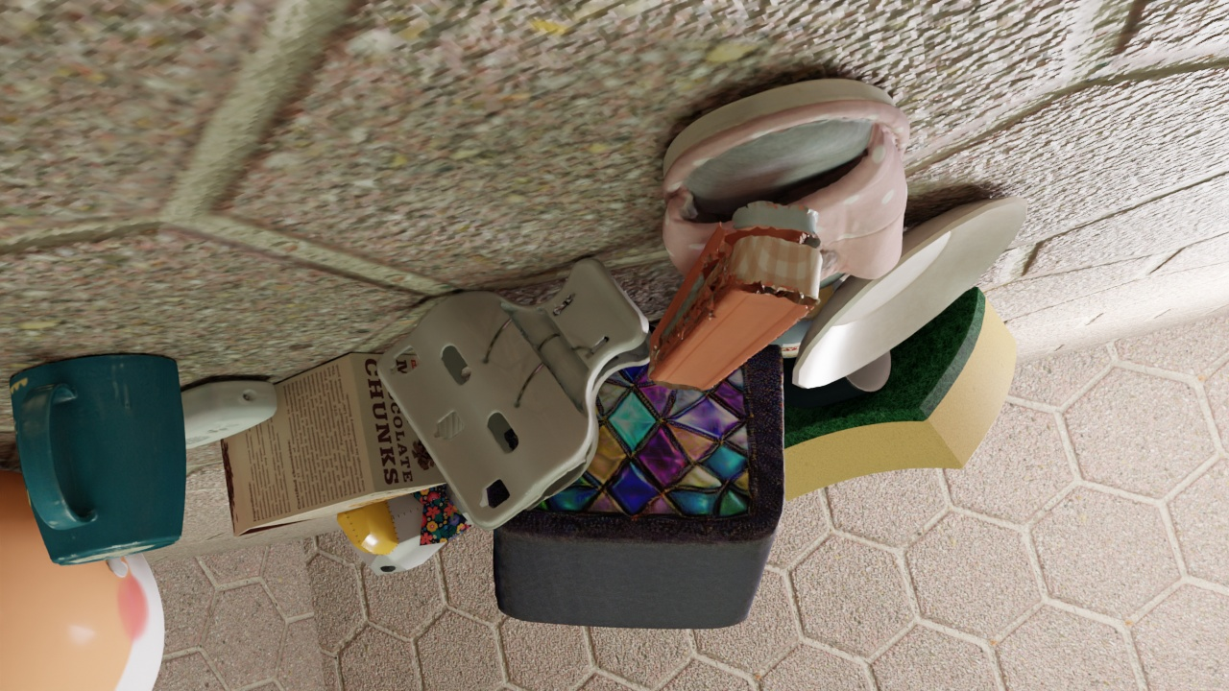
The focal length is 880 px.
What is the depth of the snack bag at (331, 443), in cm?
66.0
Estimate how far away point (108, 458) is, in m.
0.436
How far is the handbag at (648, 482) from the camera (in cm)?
60.7
